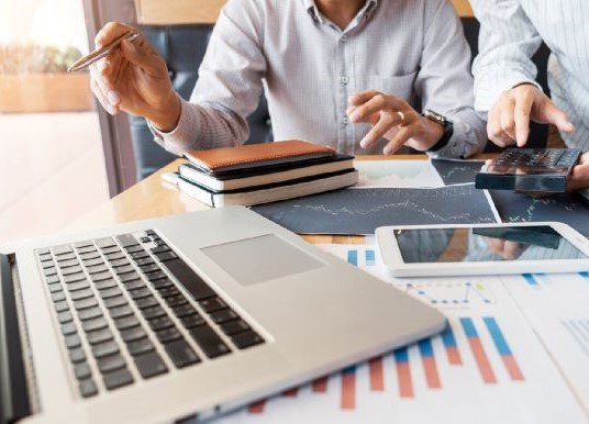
Question: Tell me how far into the scene the laptop keyboard at pixel column 135, row 311 sits, measured from the camera. Measure in centimetres. Digits only.
Answer: 59.4

Question: Tell me how long the dark grey chart document at pixel column 379, row 209 is, end to end. Measure in centimetres. Digits only.
Answer: 24.7

